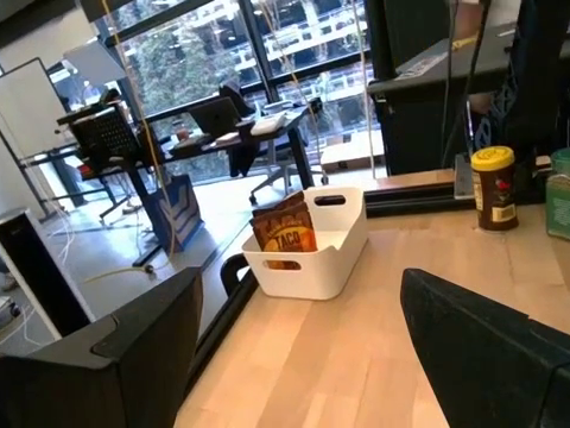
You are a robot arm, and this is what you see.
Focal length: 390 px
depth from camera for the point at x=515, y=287 1.5ft
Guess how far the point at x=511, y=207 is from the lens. 1.8ft
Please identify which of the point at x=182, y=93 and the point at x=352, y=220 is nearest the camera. The point at x=352, y=220
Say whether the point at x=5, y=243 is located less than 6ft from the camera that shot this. Yes
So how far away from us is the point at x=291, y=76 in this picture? 10.6ft
